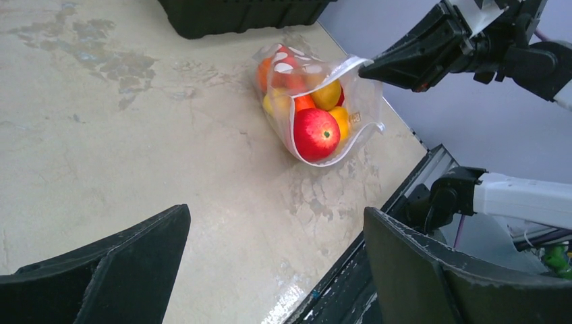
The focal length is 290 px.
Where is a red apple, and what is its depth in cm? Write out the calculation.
Pixel: (316, 128)
Opposite edges: (317, 109), (317, 160)
Size in pixels = 160 - 109 = 51 px
True size: about 7.3 cm
Depth = focal length * true size / size in pixels = 290 * 7.3 / 51 = 41.5 cm
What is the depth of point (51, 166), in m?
0.332
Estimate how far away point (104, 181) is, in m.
0.351
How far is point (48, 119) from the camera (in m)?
0.353
